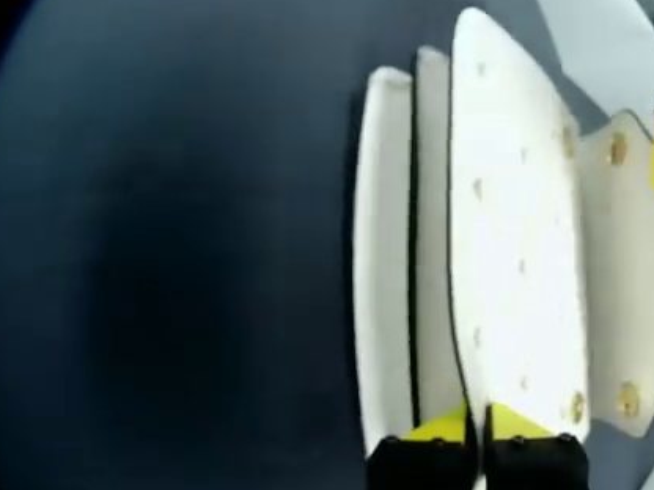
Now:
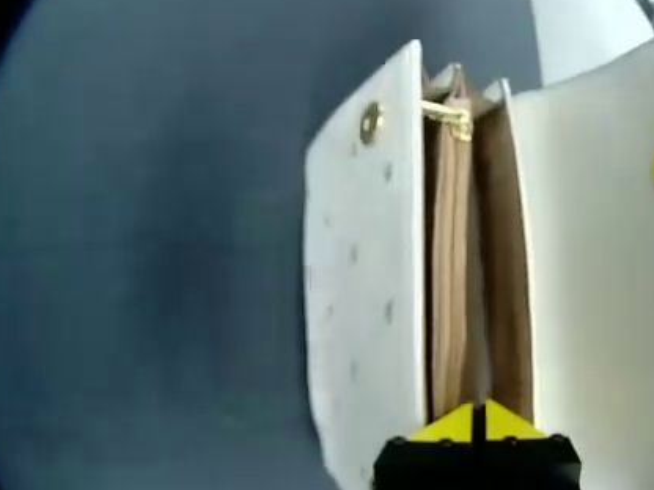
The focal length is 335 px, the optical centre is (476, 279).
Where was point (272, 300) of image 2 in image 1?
[328, 262]
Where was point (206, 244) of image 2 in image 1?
[230, 181]
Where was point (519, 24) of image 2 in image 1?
[528, 6]
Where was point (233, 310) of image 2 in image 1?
[270, 277]
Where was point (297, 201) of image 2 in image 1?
[354, 138]
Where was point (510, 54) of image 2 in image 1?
[528, 30]
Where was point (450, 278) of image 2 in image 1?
moved
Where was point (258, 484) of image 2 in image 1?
out of view
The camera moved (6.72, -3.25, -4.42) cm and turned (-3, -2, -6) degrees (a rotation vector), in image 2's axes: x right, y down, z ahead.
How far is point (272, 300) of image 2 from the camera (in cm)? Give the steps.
In image 1: (328, 262)
Lens distortion: too large to triangulate
Depth ≈ 17.4 cm
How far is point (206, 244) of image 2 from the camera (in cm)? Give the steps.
In image 1: (230, 181)
Lens distortion: too large to triangulate
Depth ≈ 14.5 cm
